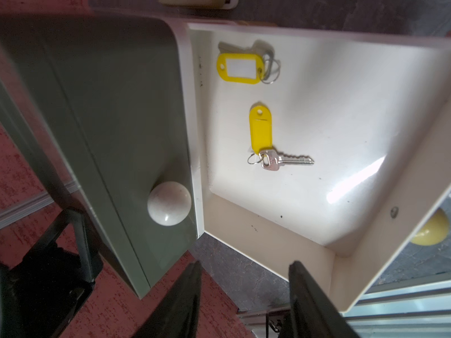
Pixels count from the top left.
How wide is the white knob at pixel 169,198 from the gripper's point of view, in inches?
1

